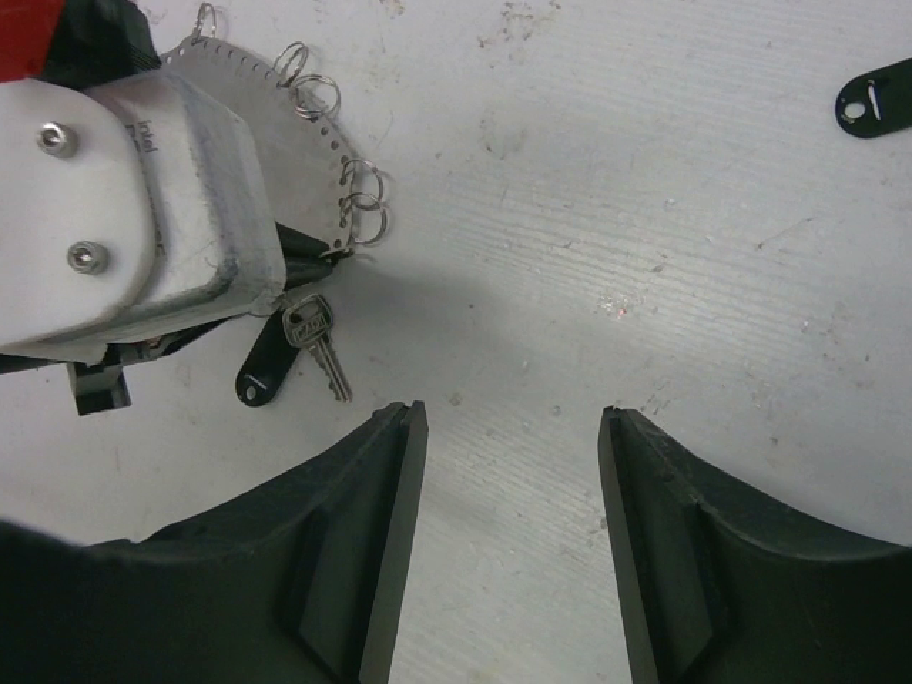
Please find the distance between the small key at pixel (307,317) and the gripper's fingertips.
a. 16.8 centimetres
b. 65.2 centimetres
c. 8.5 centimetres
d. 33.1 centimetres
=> a
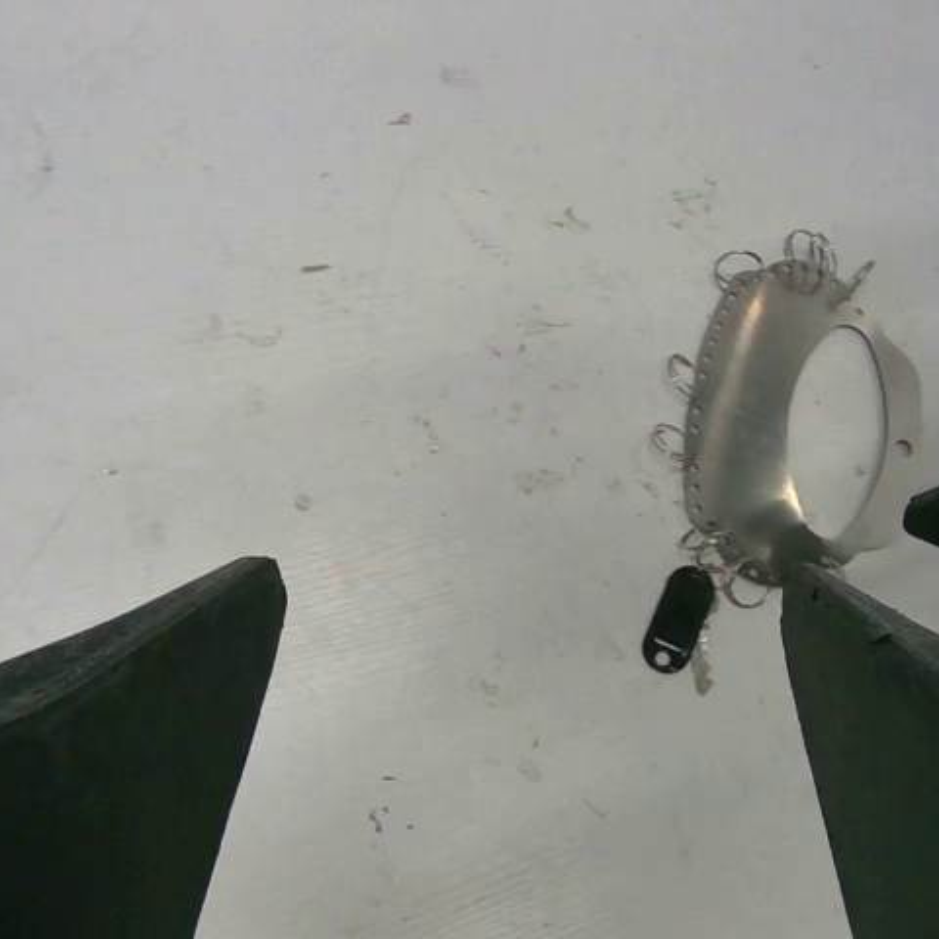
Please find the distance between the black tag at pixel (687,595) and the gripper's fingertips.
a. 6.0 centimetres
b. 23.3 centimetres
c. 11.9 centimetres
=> b
